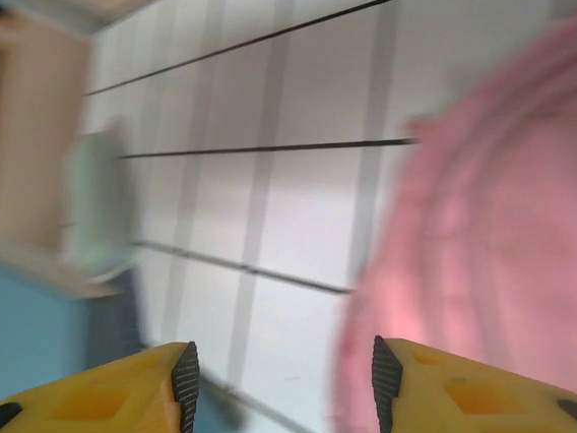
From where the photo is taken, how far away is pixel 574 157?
0.189 meters

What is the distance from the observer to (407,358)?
7.8 centimetres

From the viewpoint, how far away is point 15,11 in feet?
1.850

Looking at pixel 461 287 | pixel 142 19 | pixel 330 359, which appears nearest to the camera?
pixel 461 287

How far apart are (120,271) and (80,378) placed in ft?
1.383

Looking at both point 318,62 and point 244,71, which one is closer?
point 318,62

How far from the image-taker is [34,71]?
0.587 meters

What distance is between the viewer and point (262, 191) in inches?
12.93

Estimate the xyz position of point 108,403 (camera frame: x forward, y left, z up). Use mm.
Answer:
(71, 32, -34)

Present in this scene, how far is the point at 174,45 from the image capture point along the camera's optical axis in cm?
45.0

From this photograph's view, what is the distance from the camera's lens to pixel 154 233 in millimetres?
430

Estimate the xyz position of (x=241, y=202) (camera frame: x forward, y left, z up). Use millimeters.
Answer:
(344, 41, 12)

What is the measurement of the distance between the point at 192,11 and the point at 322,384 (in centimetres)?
39.5

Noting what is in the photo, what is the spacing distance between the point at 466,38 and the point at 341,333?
0.194 m

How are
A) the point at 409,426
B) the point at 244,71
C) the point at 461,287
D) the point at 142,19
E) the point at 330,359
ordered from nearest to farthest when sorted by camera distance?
the point at 409,426
the point at 461,287
the point at 330,359
the point at 244,71
the point at 142,19

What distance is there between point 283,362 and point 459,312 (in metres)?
0.136

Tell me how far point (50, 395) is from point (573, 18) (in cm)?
25.8

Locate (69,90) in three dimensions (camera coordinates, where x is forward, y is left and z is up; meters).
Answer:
(0.620, 0.347, 0.199)

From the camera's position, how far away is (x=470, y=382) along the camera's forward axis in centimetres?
7.1

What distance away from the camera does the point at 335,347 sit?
0.266 m

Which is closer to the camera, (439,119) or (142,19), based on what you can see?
(439,119)

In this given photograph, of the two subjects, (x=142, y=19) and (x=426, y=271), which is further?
(x=142, y=19)

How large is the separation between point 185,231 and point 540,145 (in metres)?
0.302
